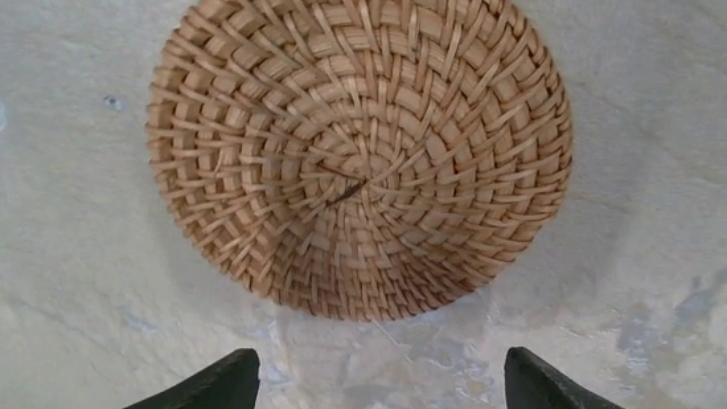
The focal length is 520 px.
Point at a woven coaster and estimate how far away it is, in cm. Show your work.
Location: (360, 111)
Edges: (150, 136), (571, 136)
Apparent size = 571 - 150 = 421 px
Real size: about 9.6 cm
Distance from the camera = focal length * real size / apparent size = 520 * 9.6 / 421 = 11.9 cm
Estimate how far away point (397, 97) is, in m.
0.111
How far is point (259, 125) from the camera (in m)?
0.115
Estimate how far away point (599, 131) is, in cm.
12.3
